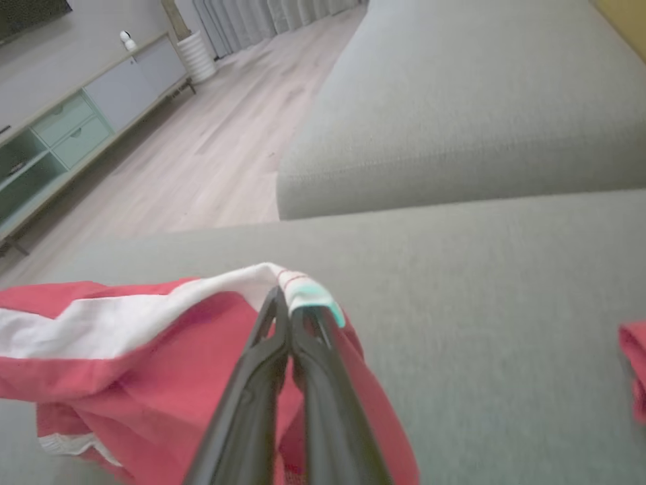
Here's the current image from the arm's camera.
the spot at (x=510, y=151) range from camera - 45.1 centimetres
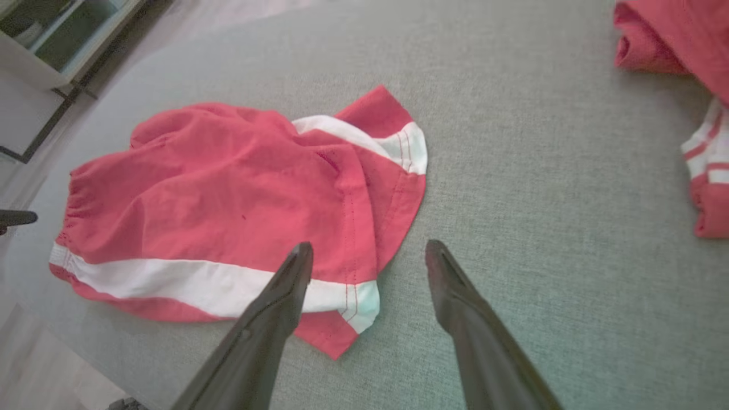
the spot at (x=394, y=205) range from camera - 17.6 centimetres
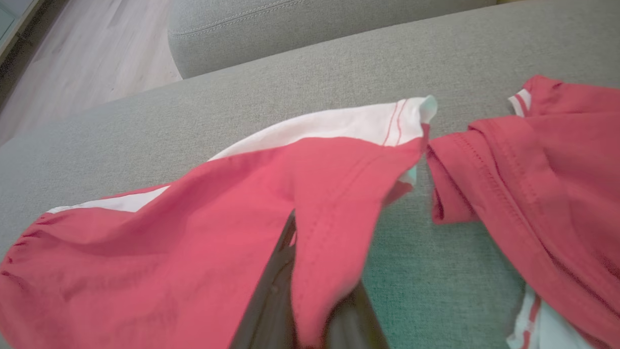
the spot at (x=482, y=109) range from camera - 17.7 centimetres
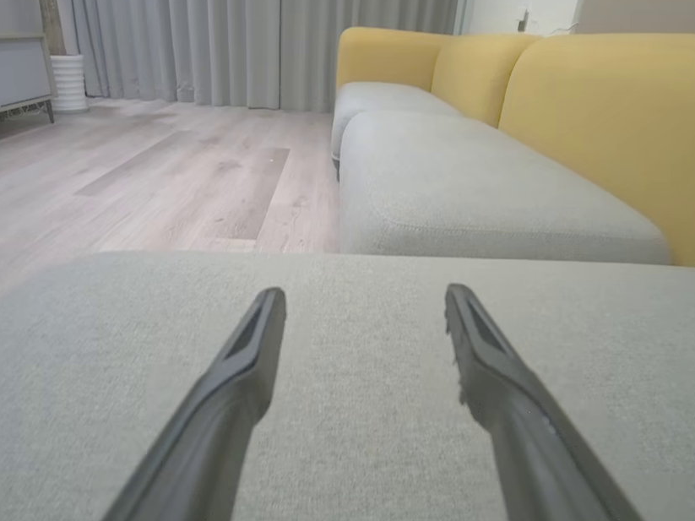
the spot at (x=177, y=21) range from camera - 335.1 centimetres
